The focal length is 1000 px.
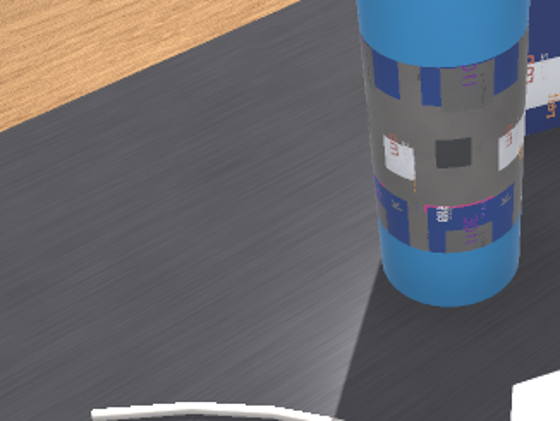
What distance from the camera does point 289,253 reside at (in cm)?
56.6

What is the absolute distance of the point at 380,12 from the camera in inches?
16.45

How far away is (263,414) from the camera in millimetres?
479

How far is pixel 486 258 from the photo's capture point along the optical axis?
1.637ft

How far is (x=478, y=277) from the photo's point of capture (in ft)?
1.659

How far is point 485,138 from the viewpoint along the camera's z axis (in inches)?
17.60
